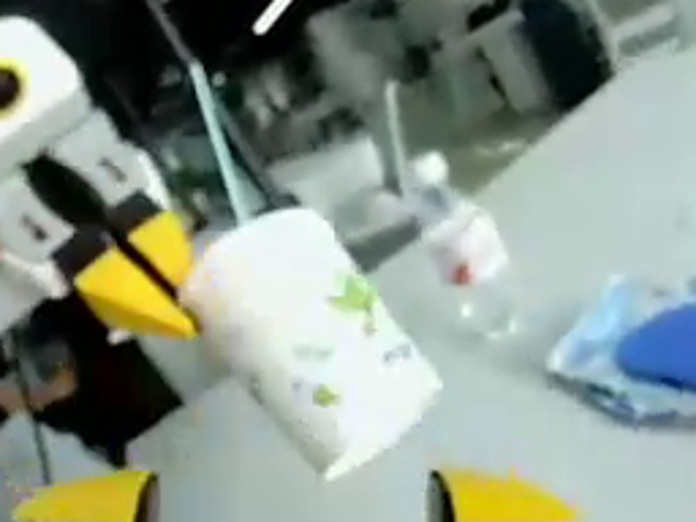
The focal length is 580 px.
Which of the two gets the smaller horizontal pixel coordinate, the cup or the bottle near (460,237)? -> the cup
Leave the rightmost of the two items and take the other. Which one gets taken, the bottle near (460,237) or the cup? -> the cup
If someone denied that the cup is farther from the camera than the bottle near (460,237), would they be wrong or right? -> right
